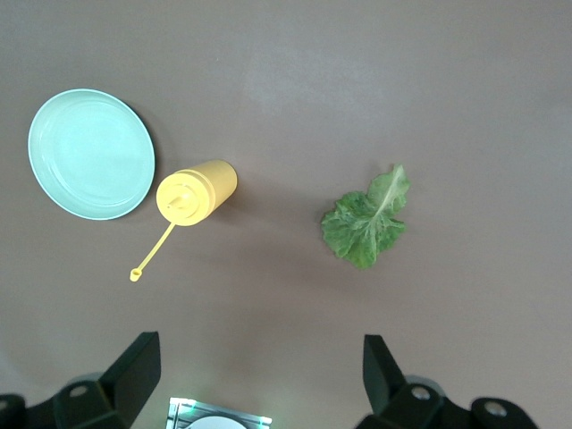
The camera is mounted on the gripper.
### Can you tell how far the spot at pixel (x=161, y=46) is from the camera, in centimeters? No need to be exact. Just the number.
51

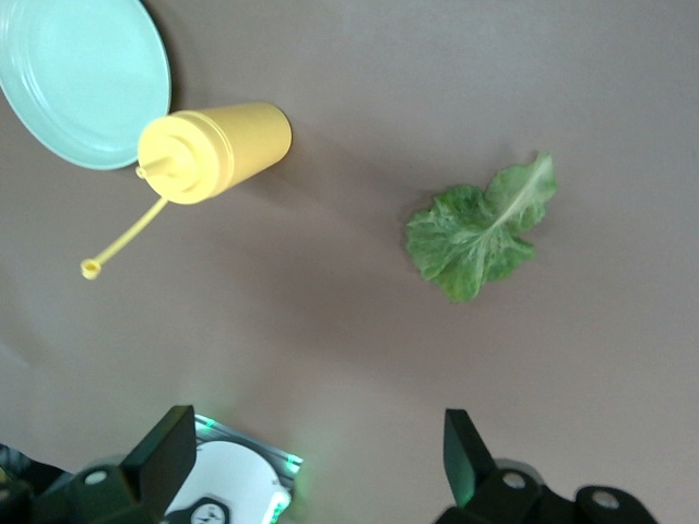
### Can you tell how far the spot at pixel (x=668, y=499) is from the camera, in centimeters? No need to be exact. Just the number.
53

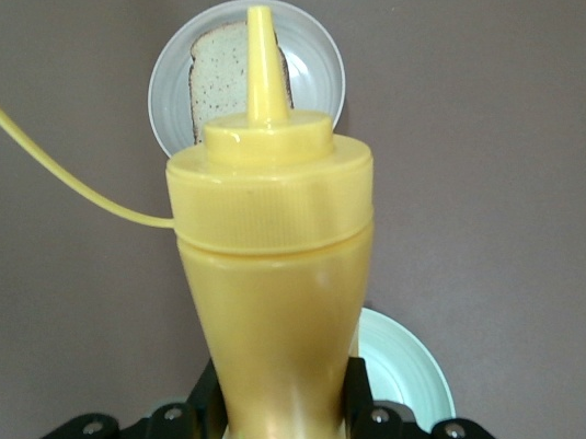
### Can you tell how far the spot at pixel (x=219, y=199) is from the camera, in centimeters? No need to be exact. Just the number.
9

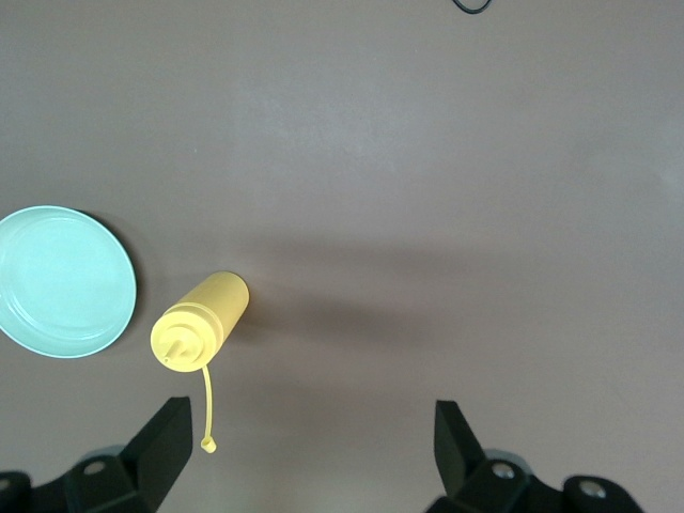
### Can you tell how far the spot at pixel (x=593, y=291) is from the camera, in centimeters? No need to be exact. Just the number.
54

